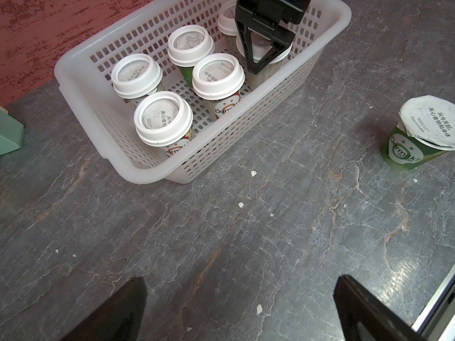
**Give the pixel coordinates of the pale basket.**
(83, 100)

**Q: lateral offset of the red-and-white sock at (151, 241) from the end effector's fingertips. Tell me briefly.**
The camera can't see the red-and-white sock from here.

